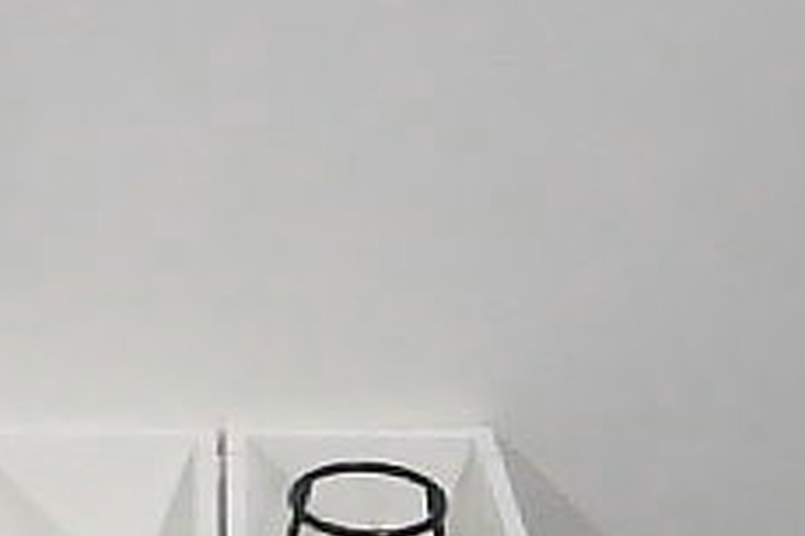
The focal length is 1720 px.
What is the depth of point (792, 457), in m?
1.003
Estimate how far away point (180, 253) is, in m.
0.948
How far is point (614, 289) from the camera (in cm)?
95.5
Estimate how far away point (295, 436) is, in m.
0.988
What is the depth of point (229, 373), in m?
0.982
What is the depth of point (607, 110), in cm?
91.7
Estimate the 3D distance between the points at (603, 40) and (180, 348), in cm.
28.1
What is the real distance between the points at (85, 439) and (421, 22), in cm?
29.6
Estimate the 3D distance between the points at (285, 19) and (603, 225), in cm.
20.7
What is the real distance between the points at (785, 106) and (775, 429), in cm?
18.6
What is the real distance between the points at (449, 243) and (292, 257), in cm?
8.6
